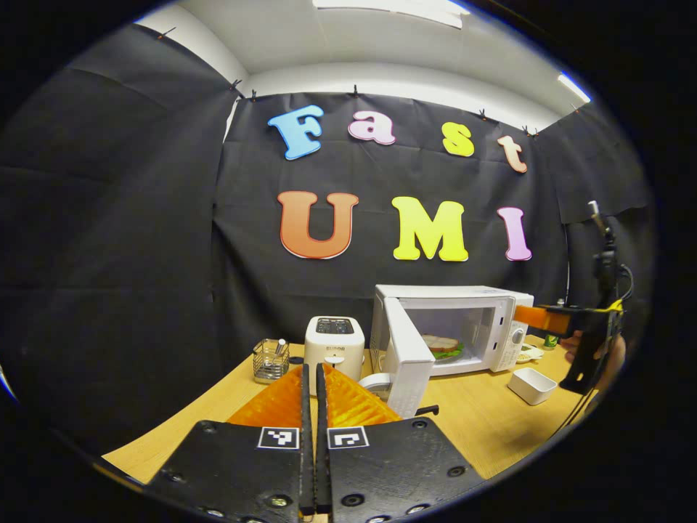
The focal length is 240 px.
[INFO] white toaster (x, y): <335, 344>
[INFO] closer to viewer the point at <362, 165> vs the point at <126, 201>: point at <126, 201>
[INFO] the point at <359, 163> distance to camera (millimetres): 965
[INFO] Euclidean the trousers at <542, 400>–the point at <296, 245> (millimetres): Not in frame
